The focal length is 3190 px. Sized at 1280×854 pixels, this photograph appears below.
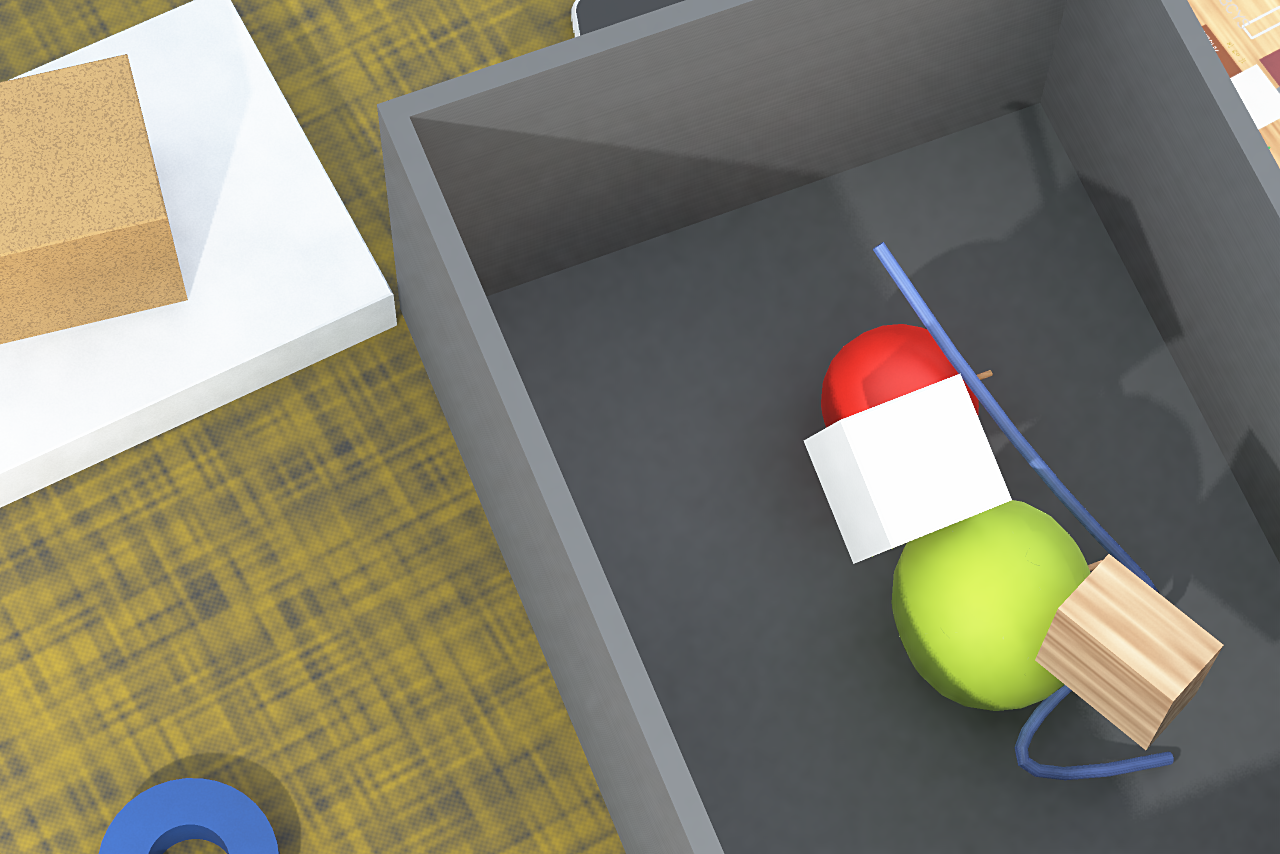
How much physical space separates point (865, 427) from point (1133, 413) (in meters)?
0.20

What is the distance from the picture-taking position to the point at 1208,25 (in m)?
2.18

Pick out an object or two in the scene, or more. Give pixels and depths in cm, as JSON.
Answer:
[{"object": "cube", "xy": [907, 468], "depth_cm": 116.1}]

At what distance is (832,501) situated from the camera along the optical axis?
1.20m

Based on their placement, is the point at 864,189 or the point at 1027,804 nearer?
the point at 1027,804

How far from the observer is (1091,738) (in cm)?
125.9

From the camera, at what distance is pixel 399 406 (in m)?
1.32

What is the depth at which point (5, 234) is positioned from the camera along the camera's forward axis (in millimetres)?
1229

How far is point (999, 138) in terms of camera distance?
137.0 cm

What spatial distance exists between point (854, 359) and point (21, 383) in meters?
0.34

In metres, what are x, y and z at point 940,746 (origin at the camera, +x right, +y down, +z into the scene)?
(0.118, 0.126, 1.256)

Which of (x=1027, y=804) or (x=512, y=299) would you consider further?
(x=512, y=299)

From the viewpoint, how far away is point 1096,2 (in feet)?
4.17

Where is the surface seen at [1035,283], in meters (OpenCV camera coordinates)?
(0.166, -0.060, 1.341)

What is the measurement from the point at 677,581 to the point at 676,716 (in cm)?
5.7

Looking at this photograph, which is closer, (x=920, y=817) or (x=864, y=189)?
(x=920, y=817)

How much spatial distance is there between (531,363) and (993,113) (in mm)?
229

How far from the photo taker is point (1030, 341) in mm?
1330
